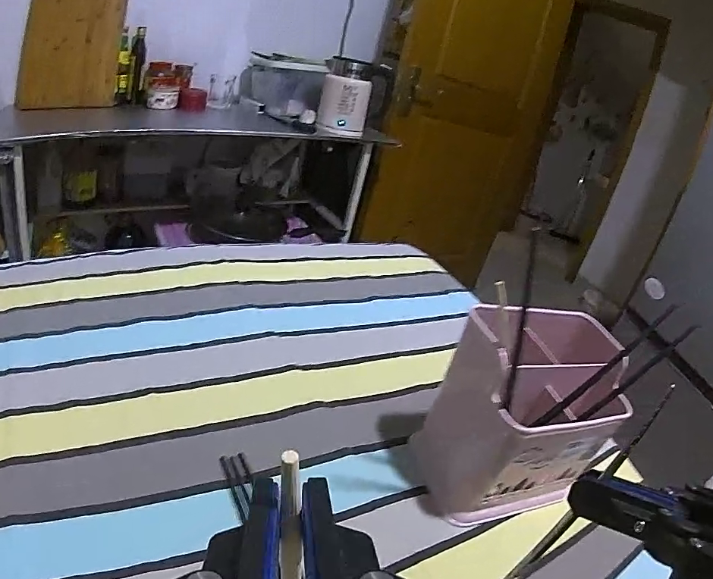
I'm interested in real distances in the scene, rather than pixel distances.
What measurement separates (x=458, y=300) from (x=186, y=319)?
0.373 meters

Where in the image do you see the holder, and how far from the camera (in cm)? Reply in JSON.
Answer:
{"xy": [482, 448], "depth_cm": 30.2}

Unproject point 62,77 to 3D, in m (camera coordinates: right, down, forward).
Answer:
(-0.858, -0.706, 1.126)

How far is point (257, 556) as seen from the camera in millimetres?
78

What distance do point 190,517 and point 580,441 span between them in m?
0.293

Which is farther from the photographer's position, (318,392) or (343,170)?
(343,170)

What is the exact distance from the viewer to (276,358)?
435 millimetres

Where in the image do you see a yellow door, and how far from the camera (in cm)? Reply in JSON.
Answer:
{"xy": [482, 69], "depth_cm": 160.1}

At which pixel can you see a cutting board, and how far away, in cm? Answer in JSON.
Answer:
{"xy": [72, 46], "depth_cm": 109.7}

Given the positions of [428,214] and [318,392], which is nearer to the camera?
[318,392]

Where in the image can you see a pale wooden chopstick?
(290, 474)

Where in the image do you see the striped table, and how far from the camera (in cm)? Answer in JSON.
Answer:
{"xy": [72, 387], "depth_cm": 33.2}

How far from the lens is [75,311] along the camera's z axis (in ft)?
1.369

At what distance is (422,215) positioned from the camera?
1861 mm

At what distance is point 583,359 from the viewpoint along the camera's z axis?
0.382 metres

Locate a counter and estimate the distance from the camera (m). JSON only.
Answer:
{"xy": [185, 126], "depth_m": 1.117}

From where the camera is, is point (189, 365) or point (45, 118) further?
point (45, 118)

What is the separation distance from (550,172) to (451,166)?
2252 millimetres

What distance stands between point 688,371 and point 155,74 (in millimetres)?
1750

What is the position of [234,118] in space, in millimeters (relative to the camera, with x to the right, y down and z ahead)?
(-345, -522, 1297)

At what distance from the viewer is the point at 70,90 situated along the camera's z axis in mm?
1155

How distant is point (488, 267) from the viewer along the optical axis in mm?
2736

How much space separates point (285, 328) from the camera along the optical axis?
1.580 feet
